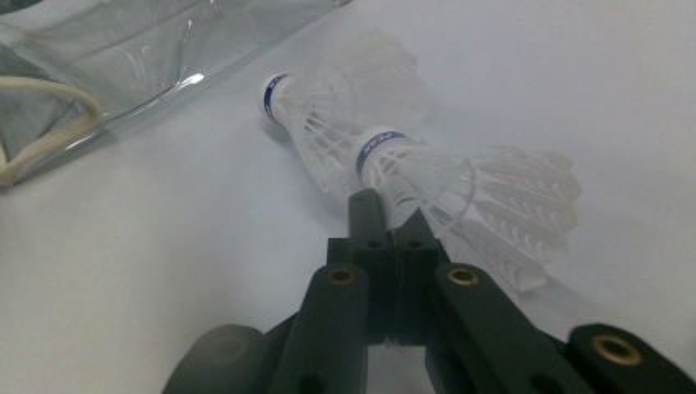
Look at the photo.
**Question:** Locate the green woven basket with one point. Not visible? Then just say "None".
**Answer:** None

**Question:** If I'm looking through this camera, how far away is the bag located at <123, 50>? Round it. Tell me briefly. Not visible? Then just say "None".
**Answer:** Close to 0.27 m.

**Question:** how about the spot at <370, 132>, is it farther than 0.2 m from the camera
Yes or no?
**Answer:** No.

